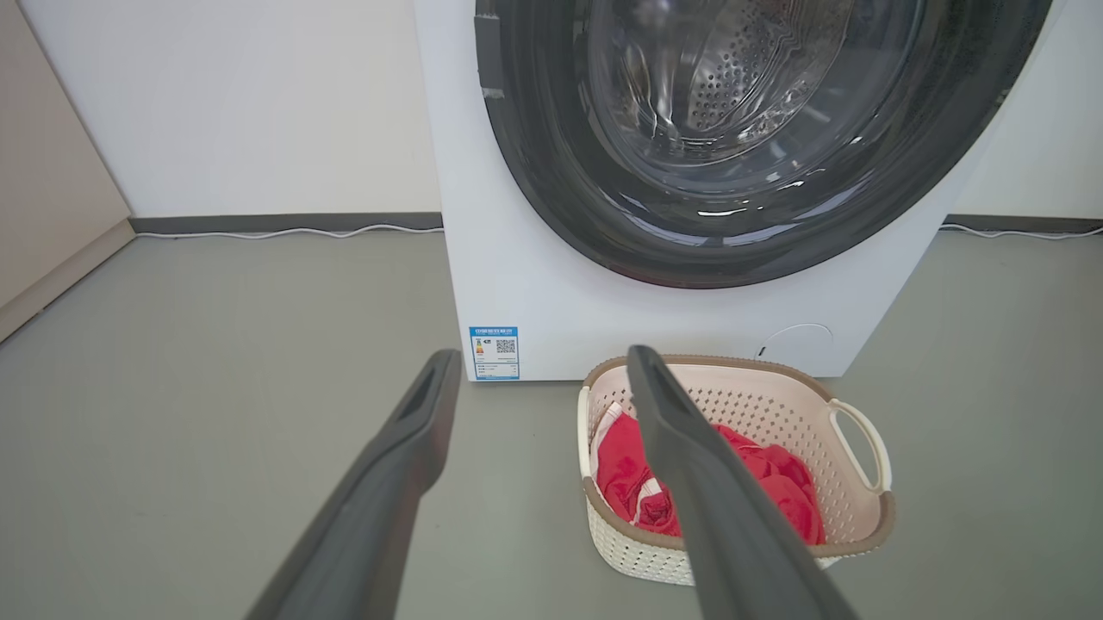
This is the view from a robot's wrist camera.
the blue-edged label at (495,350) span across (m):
0.062
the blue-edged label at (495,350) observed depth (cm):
58.1
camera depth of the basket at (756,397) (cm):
52.8
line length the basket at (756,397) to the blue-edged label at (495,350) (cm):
34.0
